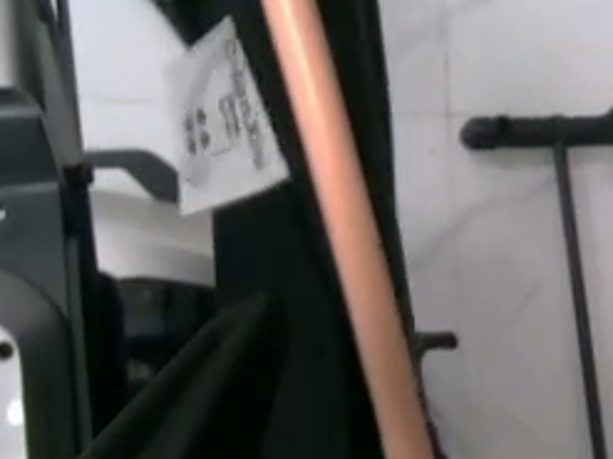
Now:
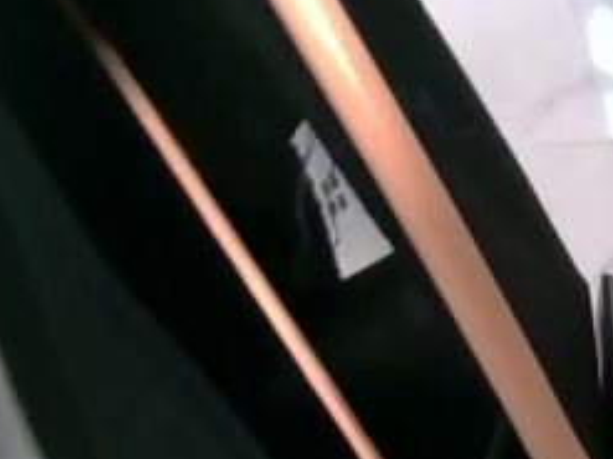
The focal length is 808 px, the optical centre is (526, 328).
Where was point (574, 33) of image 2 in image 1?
out of view
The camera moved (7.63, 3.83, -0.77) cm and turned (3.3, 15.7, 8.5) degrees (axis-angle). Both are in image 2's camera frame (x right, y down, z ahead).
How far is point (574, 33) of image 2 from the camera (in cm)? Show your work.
In image 1: out of view, so can't triangulate
Depth ≈ 151.4 cm
